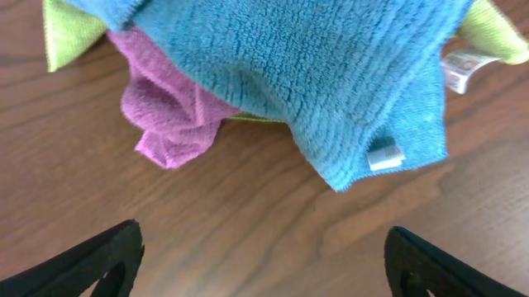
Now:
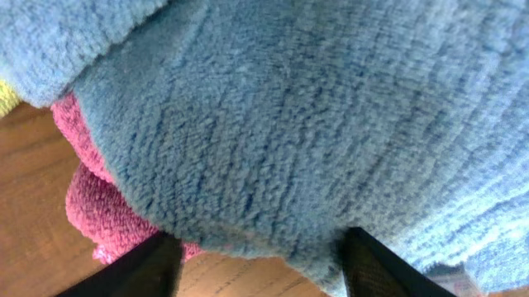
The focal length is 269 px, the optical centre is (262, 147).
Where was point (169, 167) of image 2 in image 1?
[195, 37]
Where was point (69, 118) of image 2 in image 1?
[128, 43]
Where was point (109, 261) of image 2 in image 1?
[146, 152]
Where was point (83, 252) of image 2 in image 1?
[127, 150]
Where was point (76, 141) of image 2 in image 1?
[133, 56]
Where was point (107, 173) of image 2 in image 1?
[152, 71]
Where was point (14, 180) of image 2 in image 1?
[81, 101]
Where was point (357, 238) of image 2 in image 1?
on the gripper
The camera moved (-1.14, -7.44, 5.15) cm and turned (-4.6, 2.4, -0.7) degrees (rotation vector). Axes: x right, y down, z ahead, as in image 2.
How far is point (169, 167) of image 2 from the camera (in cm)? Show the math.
Match in image 1: (195, 37)
Lens distortion: small
Corrected for the turn = (195, 37) rotated by (4.6, -2.4, 0.7) degrees = (182, 8)
Disparity in y = 8 − 167 = -159 px
Pixels from centre = 8 − 147 = -139 px
Depth = (focal length × move down − pixels from centre × move ahead) / disparity = (269 × (-7.44) − (-139) × 5.15) / (-159) = (-2001.36 − (-715.85)) / (-159) = -1285.51 / (-159) = 8.1 cm
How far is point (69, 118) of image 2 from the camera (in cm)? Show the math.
Match in image 1: (128, 43)
Lens distortion: small
Corrected for the turn = (128, 43) rotated by (4.6, -2.4, 0.7) degrees = (110, 13)
Disparity in y = 13 − 118 = -105 px
Pixels from centre = 13 − 147 = -134 px
Depth = (focal length × move down − pixels from centre × move ahead) / disparity = (269 × (-7.44) − (-134) × 5.15) / (-105) = (-2001.36 − (-690.1)) / (-105) = -1311.26 / (-105) = 12.5 cm
